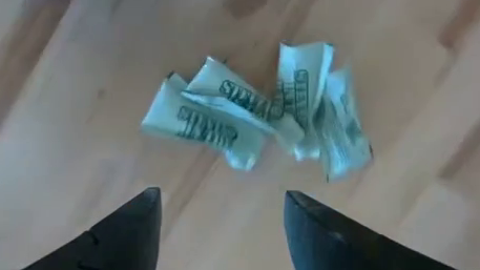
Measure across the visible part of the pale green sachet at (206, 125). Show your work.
Actual size ≈ 6.1 cm
Opposite edges: (153, 99), (260, 152)
Apparent size = √((260 - 153)² + (152 - 99)²) = 119 px
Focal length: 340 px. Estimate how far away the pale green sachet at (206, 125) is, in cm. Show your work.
Depth = focal length · actual size / apparent size = 340 · 6.1 / 119 = 17.4 cm
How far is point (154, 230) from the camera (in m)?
0.097
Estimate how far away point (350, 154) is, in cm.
17.9
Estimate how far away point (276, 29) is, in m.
0.170
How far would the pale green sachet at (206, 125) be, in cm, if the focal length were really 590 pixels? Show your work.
Depth = focal length · actual size / apparent size = 590 · 6.1 / 119 = 30.2 cm
